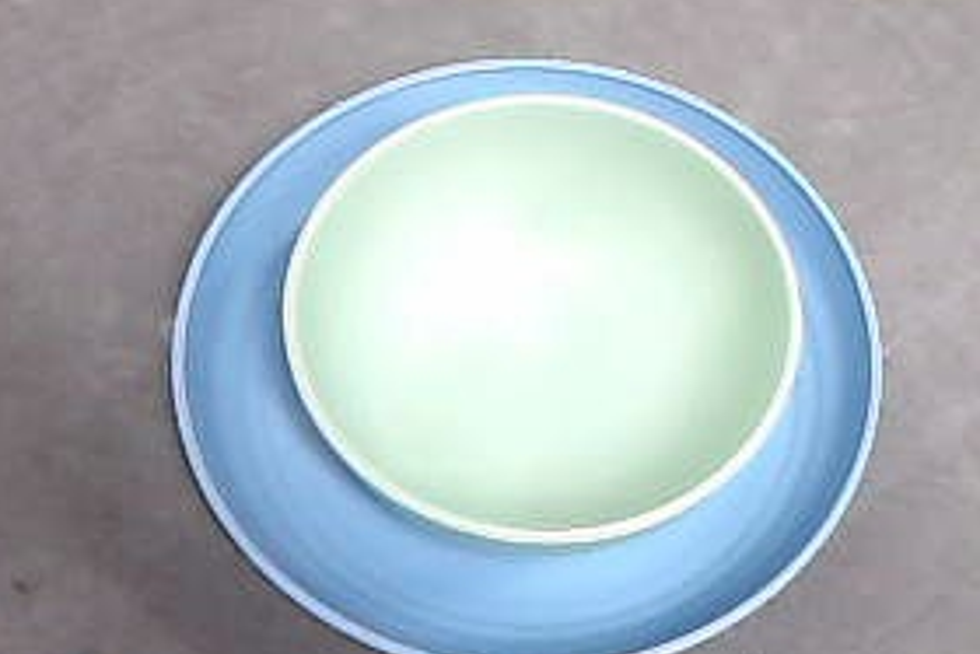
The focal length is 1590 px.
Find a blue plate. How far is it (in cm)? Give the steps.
Pixel: (439, 596)
Edge pixels: (173, 368), (880, 368)
Apparent size = 880 − 173 = 707 px
Actual size ≈ 20.1 cm
Distance = focal length × actual size ÷ apparent size = 1590 × 20.1 ÷ 707 = 45.2 cm
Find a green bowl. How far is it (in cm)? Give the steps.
Pixel: (537, 295)
Edge pixels: (285, 320), (799, 320)
Apparent size = 799 − 285 = 514 px
Actual size ≈ 14.3 cm
Distance = focal length × actual size ÷ apparent size = 1590 × 14.3 ÷ 514 = 44.2 cm
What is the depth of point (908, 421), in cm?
48.7
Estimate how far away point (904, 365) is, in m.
0.497
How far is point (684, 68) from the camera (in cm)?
54.1
